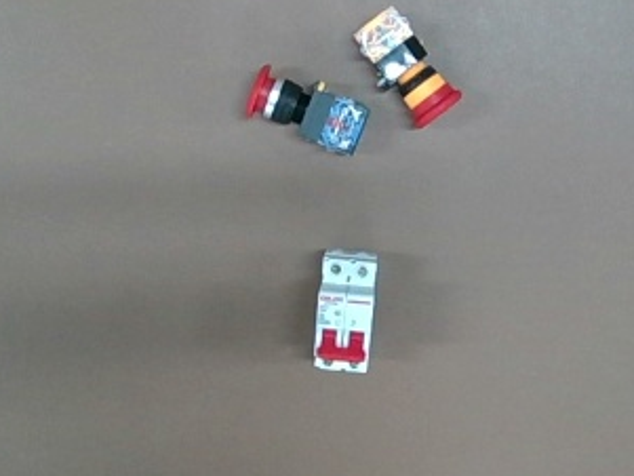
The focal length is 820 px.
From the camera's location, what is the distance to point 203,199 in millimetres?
581

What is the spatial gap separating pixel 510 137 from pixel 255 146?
0.579ft

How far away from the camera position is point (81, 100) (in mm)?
575

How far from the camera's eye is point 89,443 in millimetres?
624

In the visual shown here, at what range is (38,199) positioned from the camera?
1.940 ft

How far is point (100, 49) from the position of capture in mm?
567

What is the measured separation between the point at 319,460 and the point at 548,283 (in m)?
0.21

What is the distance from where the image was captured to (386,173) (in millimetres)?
566

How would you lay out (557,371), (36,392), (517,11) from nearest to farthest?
(517,11)
(557,371)
(36,392)

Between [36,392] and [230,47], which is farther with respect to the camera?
[36,392]

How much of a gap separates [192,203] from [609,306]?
0.30 m

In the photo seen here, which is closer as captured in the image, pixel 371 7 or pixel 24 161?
pixel 371 7

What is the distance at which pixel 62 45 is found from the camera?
569 millimetres

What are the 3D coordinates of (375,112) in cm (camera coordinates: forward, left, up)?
(55.9, -4.1, 8.6)

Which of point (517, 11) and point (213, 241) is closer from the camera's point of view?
point (517, 11)

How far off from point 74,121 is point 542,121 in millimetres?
324

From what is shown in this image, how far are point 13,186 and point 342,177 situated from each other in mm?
232

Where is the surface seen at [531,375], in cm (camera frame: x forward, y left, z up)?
(58.5, -15.7, -10.0)

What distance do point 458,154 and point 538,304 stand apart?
0.401ft

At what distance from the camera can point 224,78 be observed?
1.849ft

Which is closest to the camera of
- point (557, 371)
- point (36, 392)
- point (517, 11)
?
point (517, 11)

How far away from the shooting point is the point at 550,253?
0.57 metres

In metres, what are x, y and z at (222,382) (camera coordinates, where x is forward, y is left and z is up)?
(0.606, 0.068, -0.105)
